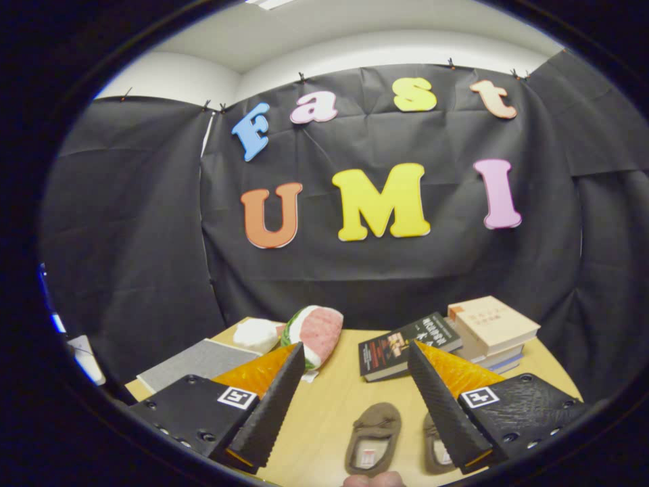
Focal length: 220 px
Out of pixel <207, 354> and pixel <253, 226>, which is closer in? pixel <207, 354>
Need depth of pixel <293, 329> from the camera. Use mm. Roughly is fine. 545mm
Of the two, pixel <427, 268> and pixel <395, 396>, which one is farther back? pixel <427, 268>
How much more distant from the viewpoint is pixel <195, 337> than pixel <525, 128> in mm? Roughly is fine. 403mm
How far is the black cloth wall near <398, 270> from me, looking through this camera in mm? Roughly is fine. 768mm
